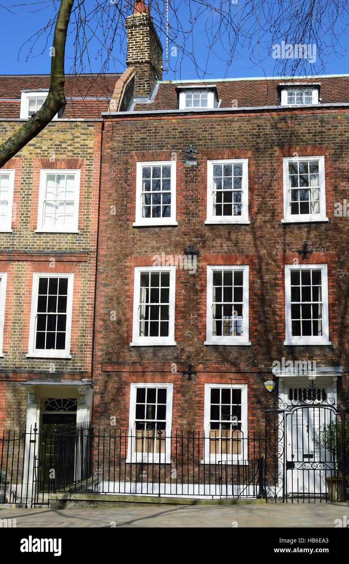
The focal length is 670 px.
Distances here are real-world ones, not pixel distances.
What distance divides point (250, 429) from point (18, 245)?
28.3 ft

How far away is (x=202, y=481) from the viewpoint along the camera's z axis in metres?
17.9

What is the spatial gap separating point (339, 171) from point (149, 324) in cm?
699

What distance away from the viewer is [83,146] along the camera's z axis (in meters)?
20.4

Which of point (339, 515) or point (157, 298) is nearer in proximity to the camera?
point (339, 515)

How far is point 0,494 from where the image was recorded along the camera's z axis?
17859 millimetres

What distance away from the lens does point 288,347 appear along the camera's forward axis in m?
18.4

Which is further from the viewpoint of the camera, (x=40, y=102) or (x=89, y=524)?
(x=40, y=102)

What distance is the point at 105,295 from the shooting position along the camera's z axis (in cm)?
1955

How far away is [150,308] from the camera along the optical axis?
19.5 metres

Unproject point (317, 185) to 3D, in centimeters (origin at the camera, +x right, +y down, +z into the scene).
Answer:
(414, -279, 1936)

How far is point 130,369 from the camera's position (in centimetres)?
1894

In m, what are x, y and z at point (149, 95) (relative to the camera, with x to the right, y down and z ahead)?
(-0.90, -6.63, 23.84)

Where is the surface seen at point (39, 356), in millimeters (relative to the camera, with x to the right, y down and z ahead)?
(-3878, 2122, 19188)

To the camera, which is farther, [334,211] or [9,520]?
[334,211]

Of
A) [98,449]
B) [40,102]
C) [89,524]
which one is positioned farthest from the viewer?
[40,102]

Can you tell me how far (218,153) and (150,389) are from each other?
718 cm

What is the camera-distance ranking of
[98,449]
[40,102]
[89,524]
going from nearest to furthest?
[89,524] → [98,449] → [40,102]

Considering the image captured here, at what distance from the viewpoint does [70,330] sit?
63.7 feet

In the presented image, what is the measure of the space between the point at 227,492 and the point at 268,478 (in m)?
2.60

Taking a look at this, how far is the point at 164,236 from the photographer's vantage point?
771 inches

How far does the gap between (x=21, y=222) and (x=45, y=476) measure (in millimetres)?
7442

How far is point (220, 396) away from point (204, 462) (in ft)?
6.03
